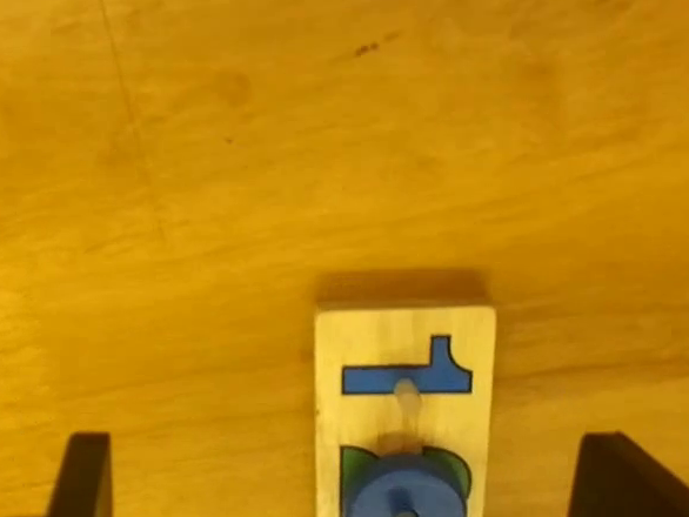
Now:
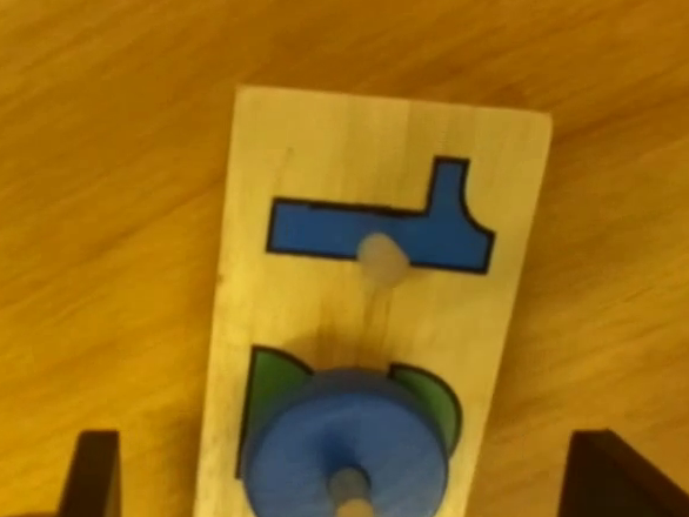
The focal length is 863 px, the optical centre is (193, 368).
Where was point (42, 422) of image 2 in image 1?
[241, 442]
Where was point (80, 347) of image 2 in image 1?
[279, 406]
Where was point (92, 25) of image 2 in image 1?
[351, 240]
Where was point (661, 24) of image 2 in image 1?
[657, 325]
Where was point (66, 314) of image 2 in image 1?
[278, 386]
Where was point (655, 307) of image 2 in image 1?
hidden
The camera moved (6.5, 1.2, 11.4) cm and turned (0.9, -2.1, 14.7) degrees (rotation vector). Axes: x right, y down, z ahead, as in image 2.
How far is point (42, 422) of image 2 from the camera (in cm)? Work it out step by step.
Same point in image 1: (241, 442)
Lens distortion: small
Corrected for the turn = (241, 442) rotated by (-0.9, 2.1, -14.7) degrees = (292, 437)
Disparity in x = 292 - 42 = 250 px
Pixels from centre = 292 - 193 = 99 px
Depth = (focal length · move right - pixels from centre · move ahead) / disparity = (863 · 6.5 - 99 · 11.4) / 250 = (5609.5 - 1128.6) / 250 = 4480.9 / 250 = 17.9 cm
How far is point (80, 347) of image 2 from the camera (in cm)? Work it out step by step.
Same point in image 1: (279, 406)
Lens distortion: small
Corrected for the turn = (279, 406) rotated by (-0.9, 2.1, -14.7) degrees = (319, 392)
Disparity in x = 319 - 80 = 239 px
Pixels from centre = 319 - 193 = 126 px
Depth = (focal length · move right - pixels from centre · move ahead) / disparity = (863 · 6.5 - 126 · 11.4) / 239 = (5609.5 - 1436.4) / 239 = 4173.1 / 239 = 17.5 cm
